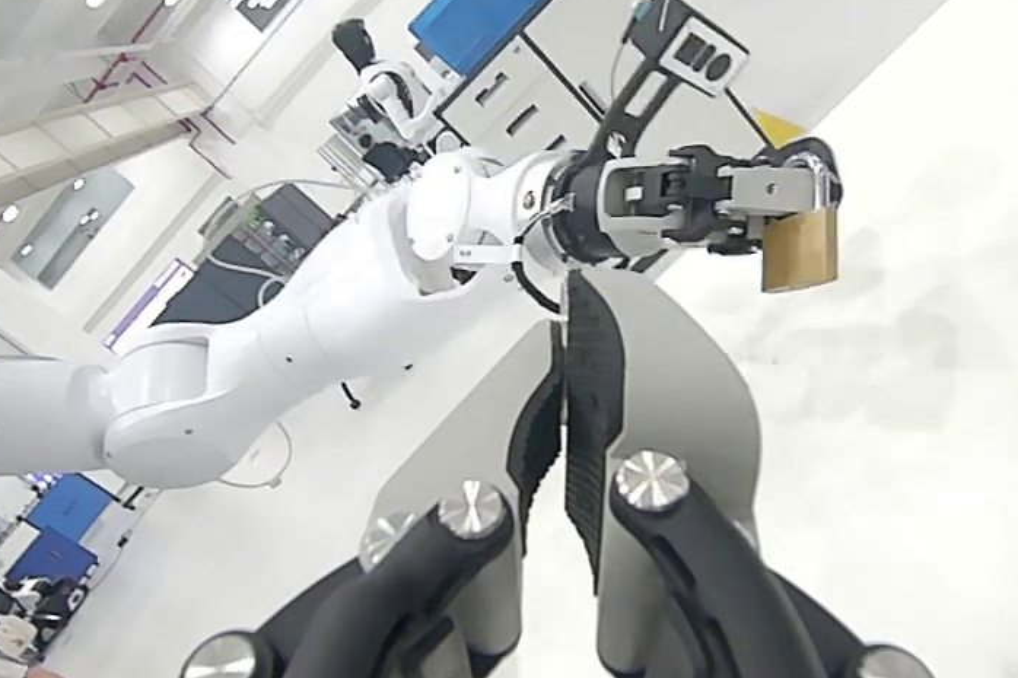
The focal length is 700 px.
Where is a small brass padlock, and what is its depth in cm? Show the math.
Location: (799, 242)
Edges: (762, 250), (837, 250)
Apparent size = 837 − 762 = 75 px
True size ≈ 3.5 cm
Depth = focal length × true size ÷ apparent size = 700 × 3.5 ÷ 75 = 32.7 cm
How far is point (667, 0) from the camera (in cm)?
38.2
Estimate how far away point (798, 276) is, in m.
0.34
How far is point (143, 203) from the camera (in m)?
5.70
